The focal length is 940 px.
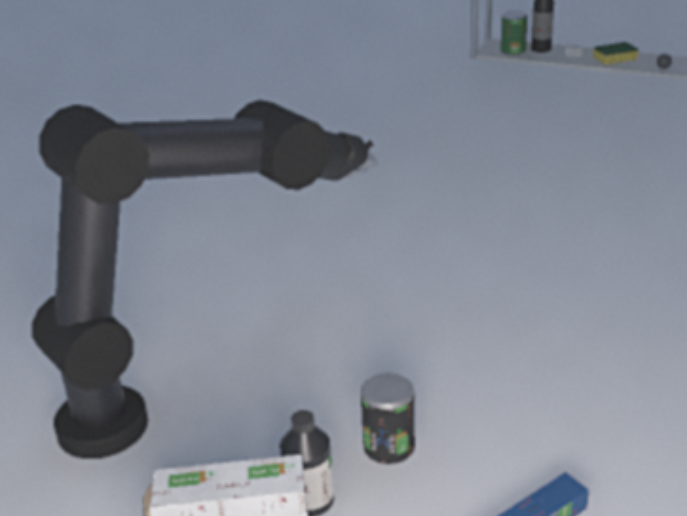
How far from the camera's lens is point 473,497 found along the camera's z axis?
125.8 cm

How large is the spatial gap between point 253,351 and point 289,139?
427 mm

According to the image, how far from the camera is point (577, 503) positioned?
120.9 centimetres

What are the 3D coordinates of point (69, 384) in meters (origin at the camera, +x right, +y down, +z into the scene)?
(-0.382, 0.176, 1.325)

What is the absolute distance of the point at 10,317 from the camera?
65.93 inches

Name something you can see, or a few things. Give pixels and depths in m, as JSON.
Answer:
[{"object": "bottle", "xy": [314, 460], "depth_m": 1.194}, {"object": "can", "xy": [388, 418], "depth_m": 1.268}]

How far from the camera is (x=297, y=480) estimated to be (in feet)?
3.391

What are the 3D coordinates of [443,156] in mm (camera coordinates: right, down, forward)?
(228, -232, 2141)

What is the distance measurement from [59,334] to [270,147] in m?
0.379

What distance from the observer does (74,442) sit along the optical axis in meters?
1.343

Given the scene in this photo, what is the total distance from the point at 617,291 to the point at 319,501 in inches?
27.93

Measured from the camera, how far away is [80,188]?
1.168 metres

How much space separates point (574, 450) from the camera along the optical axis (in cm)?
132.3

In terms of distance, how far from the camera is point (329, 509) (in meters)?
1.254
